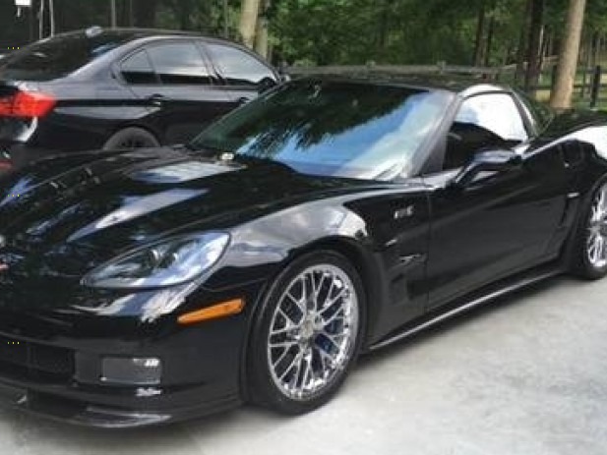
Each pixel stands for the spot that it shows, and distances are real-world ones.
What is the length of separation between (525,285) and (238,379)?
91.3 inches

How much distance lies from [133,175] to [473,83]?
201cm

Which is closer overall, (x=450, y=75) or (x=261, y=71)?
(x=450, y=75)

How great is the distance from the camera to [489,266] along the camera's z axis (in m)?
4.83

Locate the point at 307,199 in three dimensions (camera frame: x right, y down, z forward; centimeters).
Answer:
(2, -12, 387)

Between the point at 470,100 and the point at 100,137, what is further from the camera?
the point at 100,137

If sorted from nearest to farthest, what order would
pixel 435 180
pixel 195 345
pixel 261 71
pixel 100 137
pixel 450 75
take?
pixel 195 345
pixel 435 180
pixel 450 75
pixel 100 137
pixel 261 71

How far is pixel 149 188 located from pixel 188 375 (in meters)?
1.04

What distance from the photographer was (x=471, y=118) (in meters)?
4.85

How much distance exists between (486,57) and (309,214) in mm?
39431

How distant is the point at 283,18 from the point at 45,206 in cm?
3404

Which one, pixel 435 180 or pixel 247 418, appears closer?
pixel 247 418

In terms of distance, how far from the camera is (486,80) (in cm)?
530

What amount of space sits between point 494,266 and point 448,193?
25.7 inches

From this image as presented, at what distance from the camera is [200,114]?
7.63 m

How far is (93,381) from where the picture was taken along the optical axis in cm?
325

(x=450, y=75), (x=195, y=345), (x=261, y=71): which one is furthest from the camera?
(x=261, y=71)

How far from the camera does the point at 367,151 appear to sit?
4.50 metres

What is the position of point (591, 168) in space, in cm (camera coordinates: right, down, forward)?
(178, -36, 567)

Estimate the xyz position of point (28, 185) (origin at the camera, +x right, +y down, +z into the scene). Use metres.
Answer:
(-1.26, -0.19, 4.23)

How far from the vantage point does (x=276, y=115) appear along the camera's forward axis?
196 inches

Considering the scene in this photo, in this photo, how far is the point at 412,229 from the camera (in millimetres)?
4193

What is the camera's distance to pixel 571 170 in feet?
17.9
